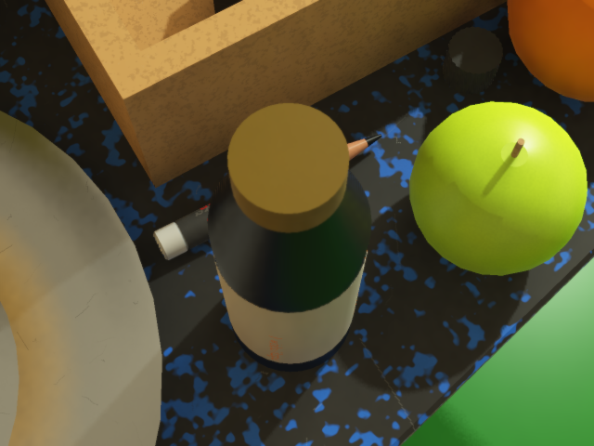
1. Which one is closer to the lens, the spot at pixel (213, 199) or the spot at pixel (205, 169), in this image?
spot at pixel (213, 199)
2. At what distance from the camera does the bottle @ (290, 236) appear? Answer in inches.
9.3
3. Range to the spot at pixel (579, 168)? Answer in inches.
12.8
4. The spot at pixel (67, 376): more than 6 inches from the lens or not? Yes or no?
yes
